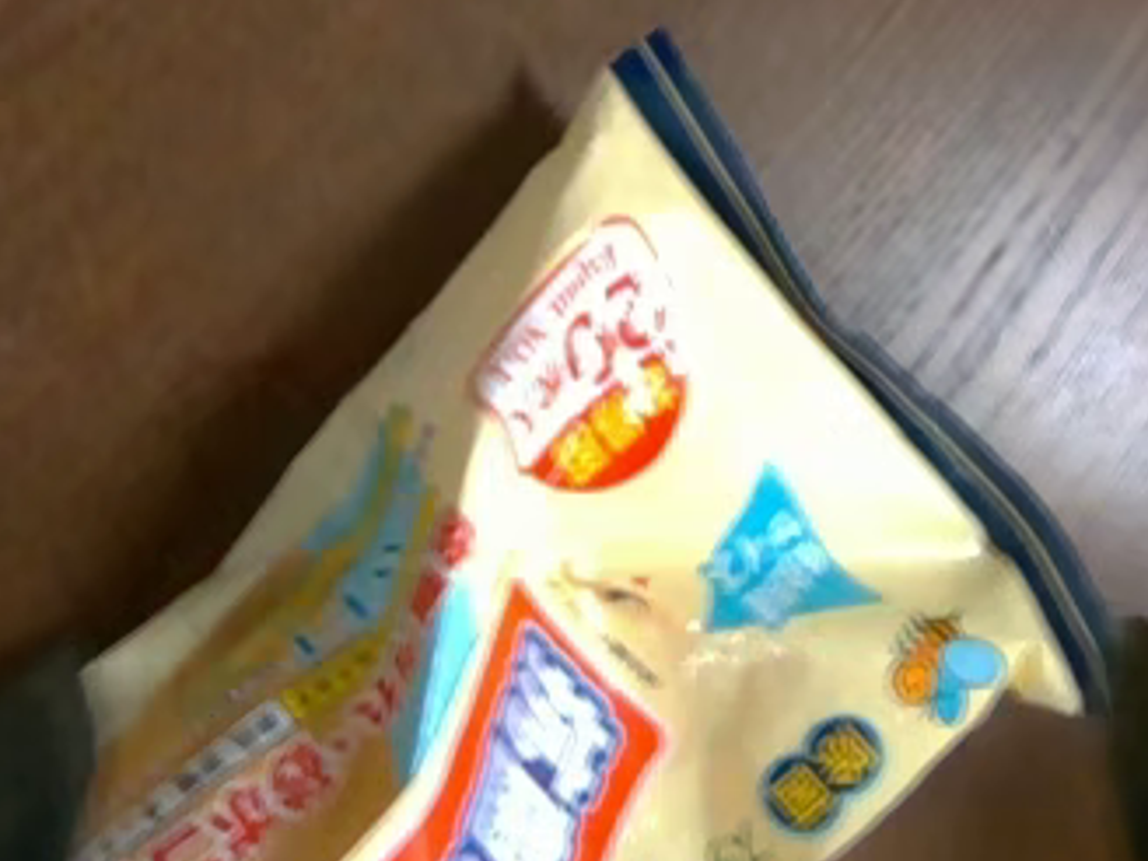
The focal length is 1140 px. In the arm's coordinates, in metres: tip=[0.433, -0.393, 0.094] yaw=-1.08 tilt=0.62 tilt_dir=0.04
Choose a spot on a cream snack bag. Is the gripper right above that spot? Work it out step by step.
Cream snack bag: pixel (638, 586)
Going straight down, the gripper lands at: (474, 586)
Error right in the picture ~ 0.029 m
Error up in the picture ~ -0.004 m
Picture right, in the arm's axes = (cos(yaw), sin(yaw)) = (cos(-1.08), sin(-1.08)) = (0.471, -0.882)
Picture up, in the arm's axes = (-sin(yaw), cos(yaw)) = (0.882, 0.471)
Move = error right * picture right + error up * picture up = 0.029 * (0.471, -0.882) + (-0.004) * (0.882, 0.471) = (0.010, -0.027) m
Goal = tip + move = (0.433, -0.393) + (0.010, -0.027) = (0.443, -0.420) m
Distance to move = sqrt(0.010**2 + (-0.027)**2) = 0.029 m
Lined up (within 0.02 m)? 0.029 >= 0.02, so no
